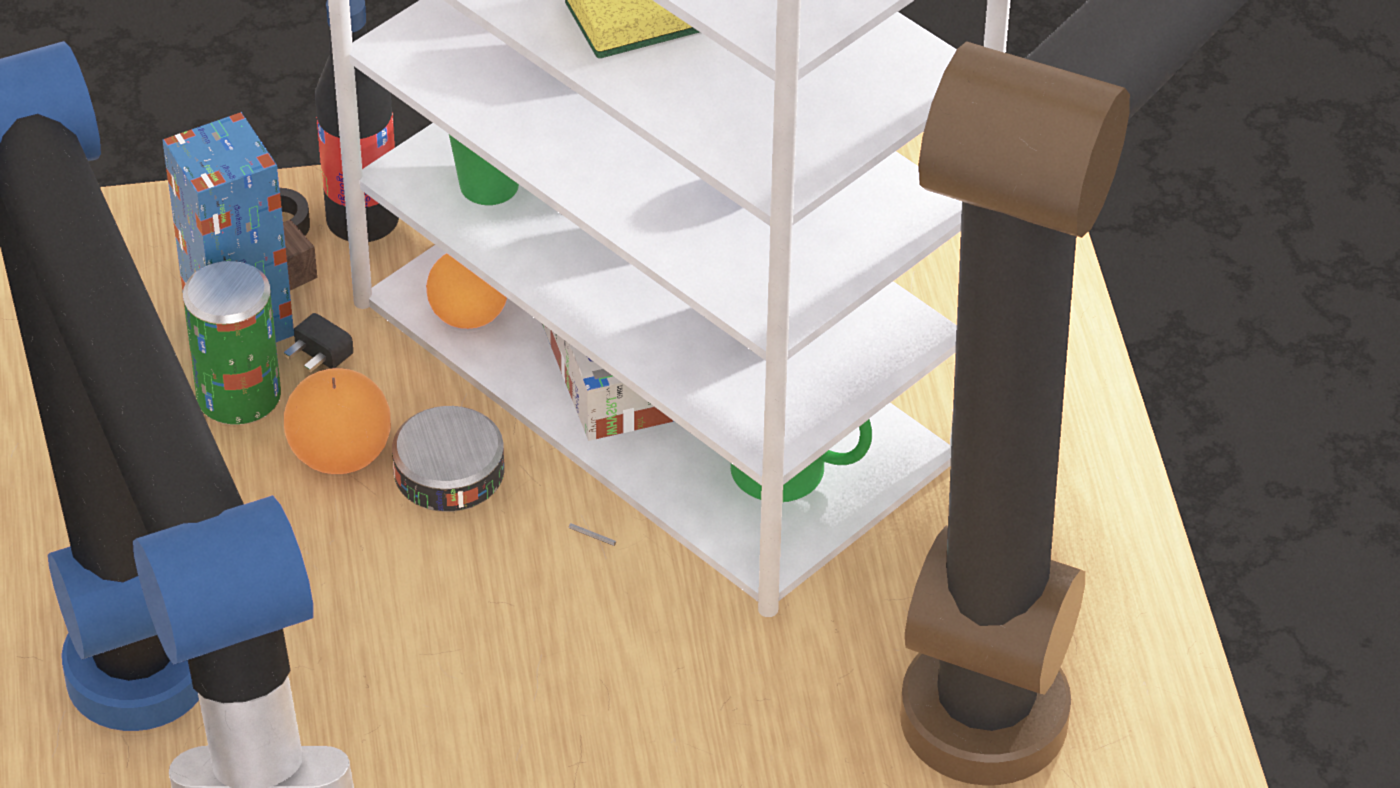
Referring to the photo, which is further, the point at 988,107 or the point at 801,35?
the point at 801,35

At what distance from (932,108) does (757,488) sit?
0.683 metres

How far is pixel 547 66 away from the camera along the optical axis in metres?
2.616

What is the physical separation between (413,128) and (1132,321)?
2.905ft

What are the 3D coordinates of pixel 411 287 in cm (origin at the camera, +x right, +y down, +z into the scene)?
(-23.1, -8.5, 301.4)

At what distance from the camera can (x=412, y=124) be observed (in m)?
4.469

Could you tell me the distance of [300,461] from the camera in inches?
114.11

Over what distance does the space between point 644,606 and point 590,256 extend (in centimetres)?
27.1

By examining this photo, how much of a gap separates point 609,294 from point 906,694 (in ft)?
1.254

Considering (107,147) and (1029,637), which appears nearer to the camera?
(1029,637)

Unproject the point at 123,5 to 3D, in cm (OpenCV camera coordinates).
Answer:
(-70.6, -47.6, 460.9)

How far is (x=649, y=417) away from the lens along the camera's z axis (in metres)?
2.904

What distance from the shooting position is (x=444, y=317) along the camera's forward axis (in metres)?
2.958

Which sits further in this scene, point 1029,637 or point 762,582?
point 762,582

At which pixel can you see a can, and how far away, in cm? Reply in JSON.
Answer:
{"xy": [448, 458], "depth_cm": 285.5}

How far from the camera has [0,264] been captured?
304.0 cm

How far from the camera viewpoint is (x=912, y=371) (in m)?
2.776

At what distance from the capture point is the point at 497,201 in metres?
2.889
